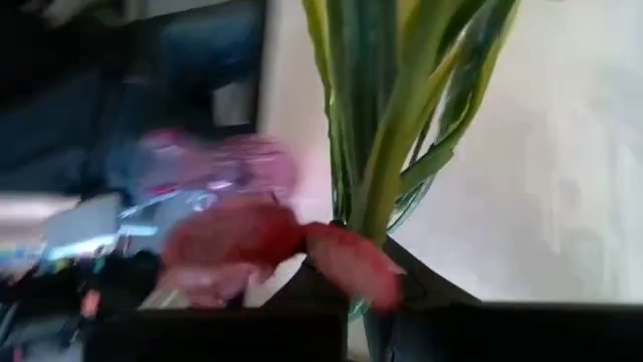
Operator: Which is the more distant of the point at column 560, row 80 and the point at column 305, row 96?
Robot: the point at column 305, row 96
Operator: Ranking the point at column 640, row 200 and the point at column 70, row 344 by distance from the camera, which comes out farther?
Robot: the point at column 70, row 344
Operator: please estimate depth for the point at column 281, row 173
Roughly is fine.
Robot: 26 cm
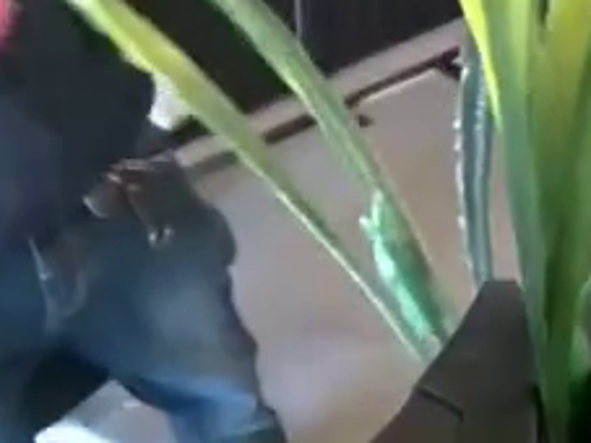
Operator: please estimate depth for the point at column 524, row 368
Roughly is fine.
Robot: 8 cm
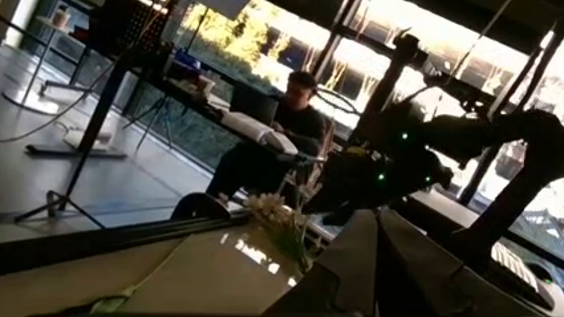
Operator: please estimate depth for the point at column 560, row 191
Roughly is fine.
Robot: 220 cm
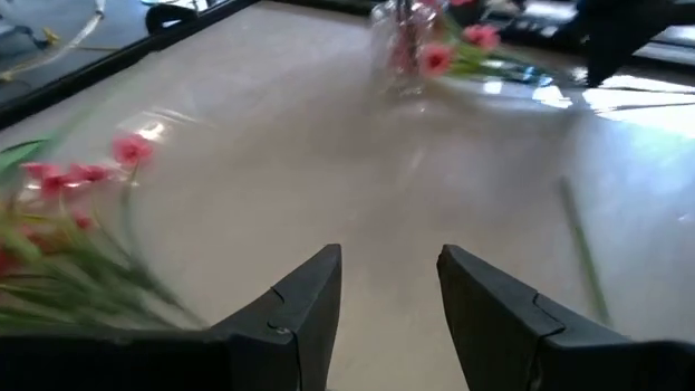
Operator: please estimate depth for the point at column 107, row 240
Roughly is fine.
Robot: 28 cm
